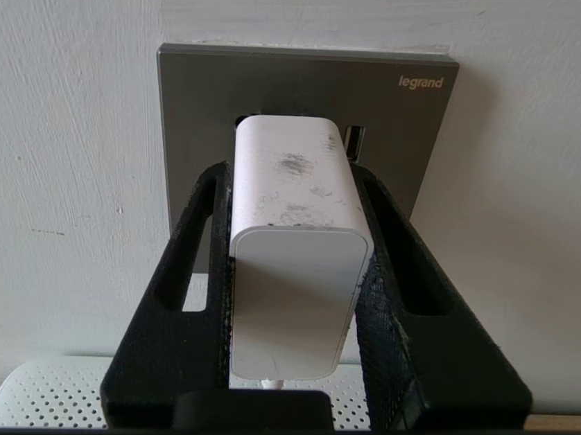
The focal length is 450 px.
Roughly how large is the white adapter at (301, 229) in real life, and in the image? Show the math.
Actual size ≈ 7.0 cm
Opposite edges: (296, 379), (306, 117)
Size in the image = √((306 − 296)² + (379 − 117)²) = 262 px
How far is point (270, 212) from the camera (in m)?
0.093
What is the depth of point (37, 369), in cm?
21.2
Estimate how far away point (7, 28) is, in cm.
12.7
